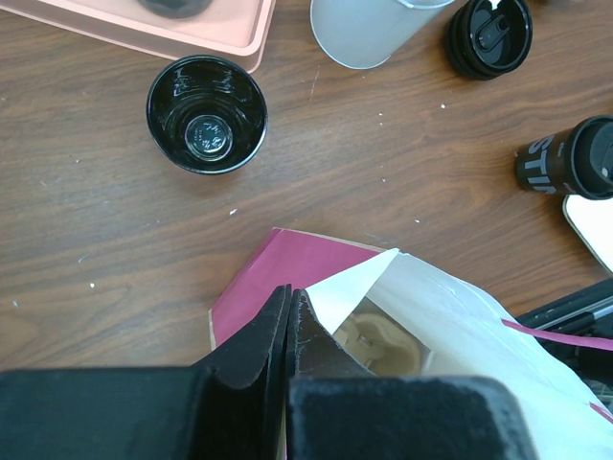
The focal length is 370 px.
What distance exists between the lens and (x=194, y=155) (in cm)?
36.4

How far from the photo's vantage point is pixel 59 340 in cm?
35.1

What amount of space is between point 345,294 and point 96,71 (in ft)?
1.125

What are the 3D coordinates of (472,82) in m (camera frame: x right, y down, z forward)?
(0.195, -0.183, 0.452)

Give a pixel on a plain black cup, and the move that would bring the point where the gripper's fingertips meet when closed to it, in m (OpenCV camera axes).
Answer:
[205, 113], offset (-0.096, -0.141, 0.214)

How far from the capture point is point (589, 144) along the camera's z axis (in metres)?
0.371

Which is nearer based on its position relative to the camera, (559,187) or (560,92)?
(559,187)

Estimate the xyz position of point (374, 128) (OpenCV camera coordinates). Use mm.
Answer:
(69, -118, 422)

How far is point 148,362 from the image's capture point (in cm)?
37.2

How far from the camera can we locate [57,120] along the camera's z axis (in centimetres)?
34.1

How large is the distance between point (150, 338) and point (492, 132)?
18.13 inches

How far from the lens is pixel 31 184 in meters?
0.338

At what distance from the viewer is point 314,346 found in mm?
88

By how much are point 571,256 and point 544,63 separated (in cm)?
25.9

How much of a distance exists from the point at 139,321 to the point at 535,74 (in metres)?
0.556

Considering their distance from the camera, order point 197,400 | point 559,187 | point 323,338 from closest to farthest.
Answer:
1. point 197,400
2. point 323,338
3. point 559,187

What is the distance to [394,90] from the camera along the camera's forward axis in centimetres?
42.6

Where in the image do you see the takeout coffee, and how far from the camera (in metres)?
[560, 158], 0.394 metres
